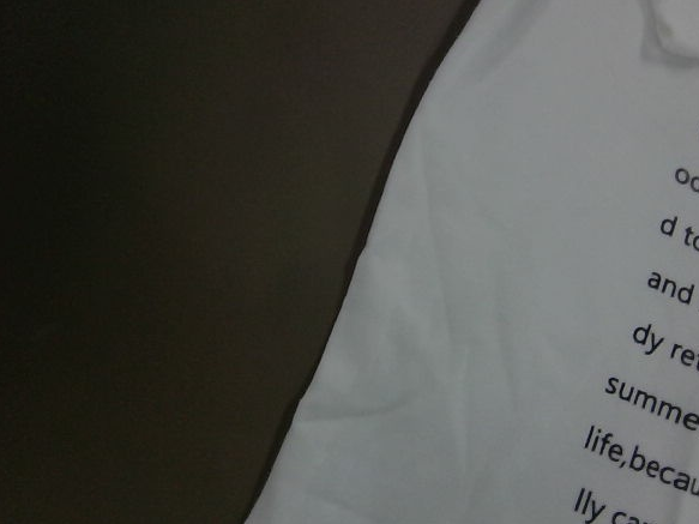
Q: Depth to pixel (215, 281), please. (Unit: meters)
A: I'd estimate 0.19 meters.
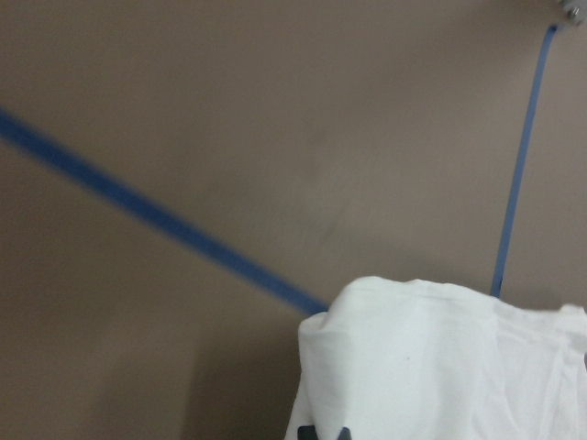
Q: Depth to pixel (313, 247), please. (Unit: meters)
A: I'd estimate 0.25 meters.
